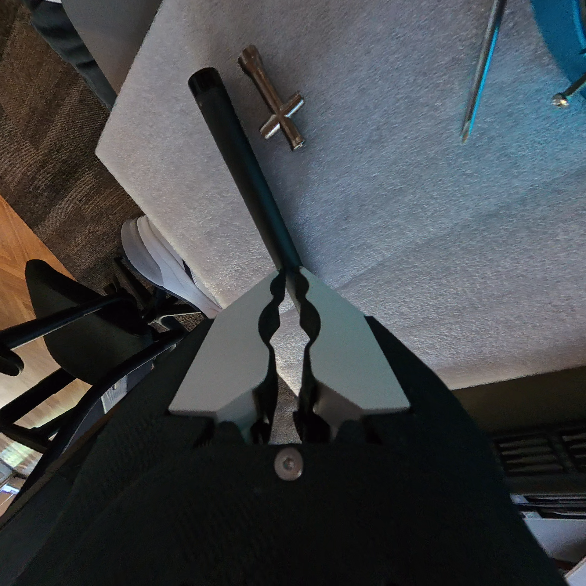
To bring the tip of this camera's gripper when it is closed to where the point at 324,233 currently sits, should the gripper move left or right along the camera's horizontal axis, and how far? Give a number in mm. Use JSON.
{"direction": "right", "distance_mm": 21}

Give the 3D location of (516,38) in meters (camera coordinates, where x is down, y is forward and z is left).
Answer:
(-0.095, 0.091, -0.083)

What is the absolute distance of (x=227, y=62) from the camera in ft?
0.406

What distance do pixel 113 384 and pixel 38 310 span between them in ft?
1.675

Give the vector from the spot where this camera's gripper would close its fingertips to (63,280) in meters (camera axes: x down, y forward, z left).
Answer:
(-0.027, 0.615, 0.716)

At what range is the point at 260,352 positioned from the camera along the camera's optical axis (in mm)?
81

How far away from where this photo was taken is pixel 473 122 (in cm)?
10.6

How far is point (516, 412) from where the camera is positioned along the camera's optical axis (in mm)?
175

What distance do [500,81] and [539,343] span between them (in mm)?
137

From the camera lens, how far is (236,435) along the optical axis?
58mm

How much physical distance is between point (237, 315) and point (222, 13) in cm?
14.1

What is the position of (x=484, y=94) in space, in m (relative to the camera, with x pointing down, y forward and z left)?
(-0.082, 0.101, -0.079)

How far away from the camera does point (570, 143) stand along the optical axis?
0.329ft

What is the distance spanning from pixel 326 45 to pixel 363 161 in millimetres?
51

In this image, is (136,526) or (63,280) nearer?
(136,526)

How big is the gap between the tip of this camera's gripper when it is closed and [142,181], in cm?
12.5

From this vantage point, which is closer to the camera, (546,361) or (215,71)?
(215,71)

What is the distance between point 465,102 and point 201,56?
0.422 ft

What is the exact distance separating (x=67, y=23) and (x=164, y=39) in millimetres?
255

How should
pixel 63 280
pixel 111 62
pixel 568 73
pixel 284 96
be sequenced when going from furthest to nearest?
pixel 63 280 → pixel 111 62 → pixel 284 96 → pixel 568 73

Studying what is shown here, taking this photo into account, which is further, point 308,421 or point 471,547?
point 308,421

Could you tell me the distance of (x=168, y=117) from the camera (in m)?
0.146

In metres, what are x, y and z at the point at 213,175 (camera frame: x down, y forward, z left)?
(-0.074, 0.156, 0.050)

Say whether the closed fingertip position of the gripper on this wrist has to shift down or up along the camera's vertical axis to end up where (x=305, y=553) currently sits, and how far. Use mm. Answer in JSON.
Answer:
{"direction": "down", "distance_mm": 55}

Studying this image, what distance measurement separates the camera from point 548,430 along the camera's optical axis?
0.167m

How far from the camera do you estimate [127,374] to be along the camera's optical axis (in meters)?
0.673

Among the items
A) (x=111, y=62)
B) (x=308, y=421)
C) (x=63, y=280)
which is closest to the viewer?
(x=111, y=62)
